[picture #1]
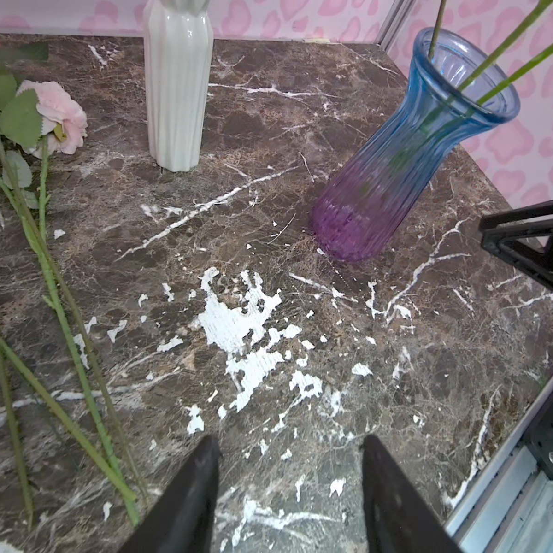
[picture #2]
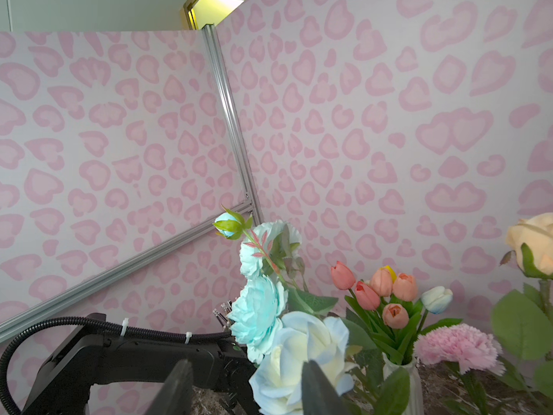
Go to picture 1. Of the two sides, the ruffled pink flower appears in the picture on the left.
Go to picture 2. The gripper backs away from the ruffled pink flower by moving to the left.
